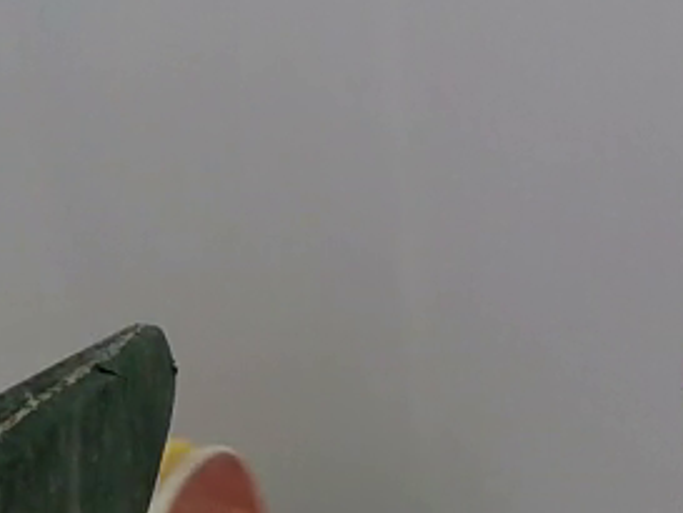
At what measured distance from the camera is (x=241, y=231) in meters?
0.532

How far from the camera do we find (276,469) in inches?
22.49

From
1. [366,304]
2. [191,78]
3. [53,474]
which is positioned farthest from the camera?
[366,304]

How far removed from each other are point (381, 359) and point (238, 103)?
0.160 m

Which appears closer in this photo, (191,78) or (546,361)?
(191,78)

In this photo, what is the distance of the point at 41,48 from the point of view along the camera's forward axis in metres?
0.503

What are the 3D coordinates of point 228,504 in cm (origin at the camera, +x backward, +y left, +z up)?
(-47.7, 5.2, -11.7)

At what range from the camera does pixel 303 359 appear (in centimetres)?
55.3

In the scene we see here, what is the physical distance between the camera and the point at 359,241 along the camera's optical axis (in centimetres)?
53.5

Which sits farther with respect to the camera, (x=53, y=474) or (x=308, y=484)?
(x=308, y=484)

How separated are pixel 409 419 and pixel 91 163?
0.729 feet

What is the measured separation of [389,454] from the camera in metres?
0.571

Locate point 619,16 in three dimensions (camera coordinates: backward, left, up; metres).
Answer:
(-0.498, -0.145, 0.125)

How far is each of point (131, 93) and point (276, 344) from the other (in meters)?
0.153

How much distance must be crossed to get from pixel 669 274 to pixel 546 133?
0.109m

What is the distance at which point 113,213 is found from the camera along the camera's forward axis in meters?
0.527

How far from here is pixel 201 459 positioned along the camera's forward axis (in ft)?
1.376

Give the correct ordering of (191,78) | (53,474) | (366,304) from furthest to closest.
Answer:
(366,304), (191,78), (53,474)

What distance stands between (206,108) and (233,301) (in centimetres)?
10.5

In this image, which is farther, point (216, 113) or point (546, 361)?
point (546, 361)

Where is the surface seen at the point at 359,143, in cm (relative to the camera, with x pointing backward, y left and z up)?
(-51.9, -1.0, 5.9)

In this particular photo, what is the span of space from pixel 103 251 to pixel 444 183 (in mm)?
182

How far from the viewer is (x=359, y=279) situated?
1.775ft
